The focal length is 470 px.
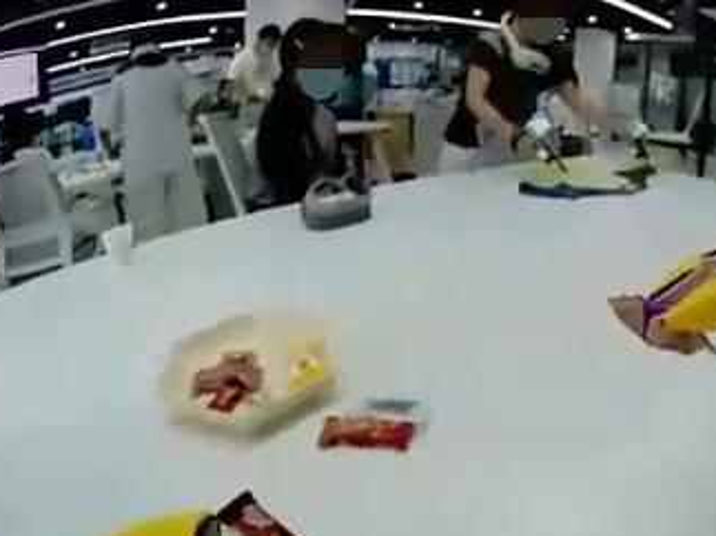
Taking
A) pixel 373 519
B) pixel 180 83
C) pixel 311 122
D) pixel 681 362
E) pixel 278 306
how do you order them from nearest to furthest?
pixel 373 519 < pixel 681 362 < pixel 278 306 < pixel 311 122 < pixel 180 83

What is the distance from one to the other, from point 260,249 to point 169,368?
1.501 ft

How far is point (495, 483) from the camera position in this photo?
0.344 m

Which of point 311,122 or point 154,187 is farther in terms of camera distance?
point 154,187

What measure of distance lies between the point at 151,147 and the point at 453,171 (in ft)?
4.951

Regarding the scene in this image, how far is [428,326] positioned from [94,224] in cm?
210.8

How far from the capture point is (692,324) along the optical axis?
21.9cm

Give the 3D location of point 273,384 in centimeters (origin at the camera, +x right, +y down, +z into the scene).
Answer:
(-9.4, 12.2, 49.3)

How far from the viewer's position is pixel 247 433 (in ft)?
1.439

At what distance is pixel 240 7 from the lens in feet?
17.594

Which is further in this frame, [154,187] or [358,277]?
[154,187]

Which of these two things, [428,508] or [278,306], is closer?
[428,508]

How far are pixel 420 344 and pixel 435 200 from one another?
68.9cm

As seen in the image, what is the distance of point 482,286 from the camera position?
69.2 centimetres

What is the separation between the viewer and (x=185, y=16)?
526.4 centimetres

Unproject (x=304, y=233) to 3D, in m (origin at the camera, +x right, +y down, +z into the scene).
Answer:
(-0.115, -0.073, 1.001)

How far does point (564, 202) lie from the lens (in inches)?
43.88

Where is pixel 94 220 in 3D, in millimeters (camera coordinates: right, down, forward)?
(-1358, -250, 2107)

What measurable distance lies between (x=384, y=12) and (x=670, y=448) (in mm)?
6027

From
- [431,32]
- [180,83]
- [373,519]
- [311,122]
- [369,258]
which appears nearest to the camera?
[373,519]

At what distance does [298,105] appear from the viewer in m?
1.410

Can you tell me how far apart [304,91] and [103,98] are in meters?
1.339

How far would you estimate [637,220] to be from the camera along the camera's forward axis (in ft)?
3.154
